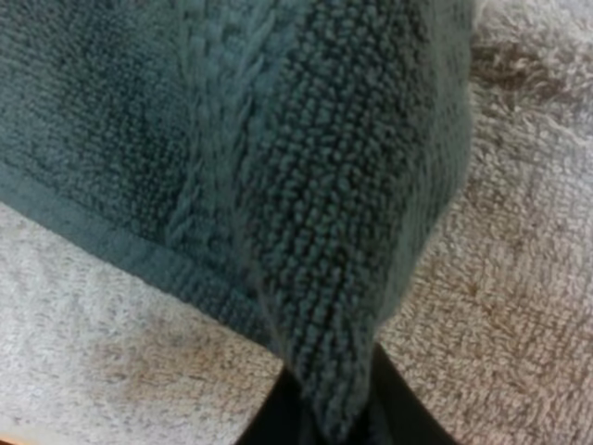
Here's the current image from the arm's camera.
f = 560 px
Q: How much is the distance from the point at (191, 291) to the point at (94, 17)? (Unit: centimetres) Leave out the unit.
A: 6.7
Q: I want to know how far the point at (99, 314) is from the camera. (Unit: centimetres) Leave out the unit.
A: 15.2
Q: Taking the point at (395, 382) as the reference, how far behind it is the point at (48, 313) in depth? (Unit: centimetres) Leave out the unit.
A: 7.0
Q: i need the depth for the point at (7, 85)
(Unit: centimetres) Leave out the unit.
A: 13.3
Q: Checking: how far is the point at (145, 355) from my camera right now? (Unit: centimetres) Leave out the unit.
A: 15.5
